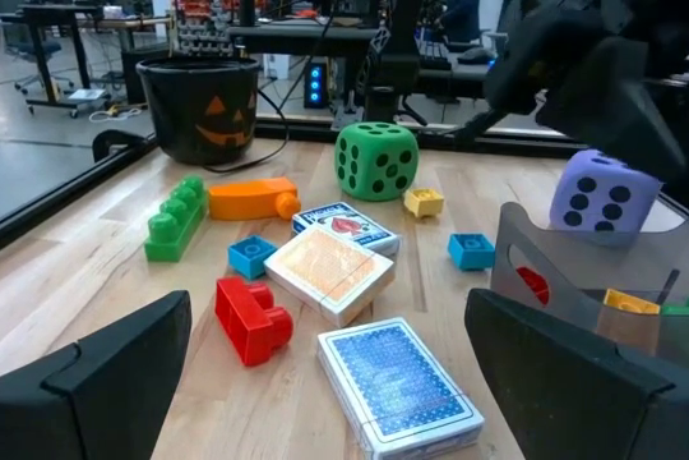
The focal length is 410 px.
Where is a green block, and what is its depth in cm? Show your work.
Location: (174, 221)
Opposite edges: (157, 208), (195, 231)
Apparent size = √((195 - 157)² + (231 - 208)²) = 44 px
Physical size ≈ 4.5 cm
Depth = focal length × physical size / apparent size = 410 × 4.5 / 44 = 41.9 cm
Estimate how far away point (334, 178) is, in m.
0.59
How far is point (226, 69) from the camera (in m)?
0.55
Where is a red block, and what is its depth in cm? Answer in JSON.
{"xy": [254, 321], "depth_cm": 28.2}
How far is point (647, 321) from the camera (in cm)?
21.5
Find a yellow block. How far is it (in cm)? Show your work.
Location: (425, 201)
Opposite edges: (403, 203), (443, 203)
Apparent size = 443 - 403 = 40 px
Physical size ≈ 4.5 cm
Depth = focal length × physical size / apparent size = 410 × 4.5 / 40 = 46.1 cm
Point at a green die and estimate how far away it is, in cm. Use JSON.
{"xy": [379, 159], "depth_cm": 48.7}
